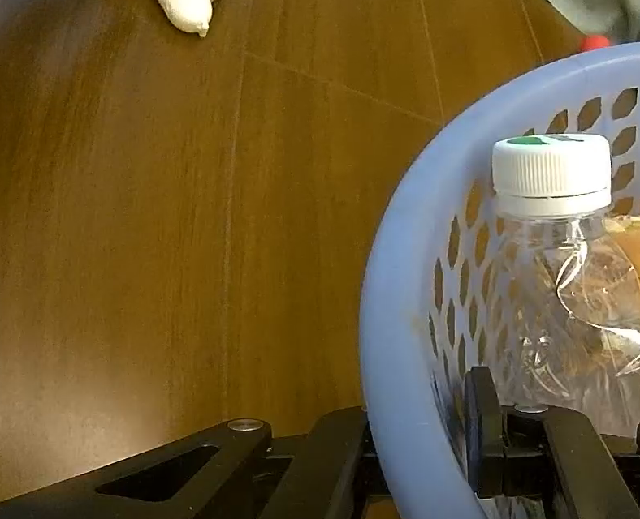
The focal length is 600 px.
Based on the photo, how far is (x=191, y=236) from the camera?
30.1cm

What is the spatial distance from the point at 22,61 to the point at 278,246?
17.9 cm

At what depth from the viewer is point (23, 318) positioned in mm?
243

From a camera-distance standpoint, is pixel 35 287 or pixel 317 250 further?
pixel 317 250

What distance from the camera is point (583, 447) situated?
3.01 inches

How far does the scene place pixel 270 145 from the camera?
1.151 ft

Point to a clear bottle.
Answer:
[564,307]

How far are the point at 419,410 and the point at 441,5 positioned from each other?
52.3 cm

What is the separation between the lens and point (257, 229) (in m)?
0.32

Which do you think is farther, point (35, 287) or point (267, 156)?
point (267, 156)

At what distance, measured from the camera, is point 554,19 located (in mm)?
658

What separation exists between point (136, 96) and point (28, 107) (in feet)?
0.21

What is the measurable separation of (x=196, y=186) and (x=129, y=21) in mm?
122

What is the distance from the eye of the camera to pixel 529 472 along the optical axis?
3.28 inches

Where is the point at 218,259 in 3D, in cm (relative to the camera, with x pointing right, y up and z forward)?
(-5.2, 0.0, 30.3)

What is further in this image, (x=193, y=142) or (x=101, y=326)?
(x=193, y=142)

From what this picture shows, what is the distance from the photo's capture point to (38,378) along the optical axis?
0.774 ft

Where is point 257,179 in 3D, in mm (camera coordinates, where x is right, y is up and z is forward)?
(-36, 44, 335)
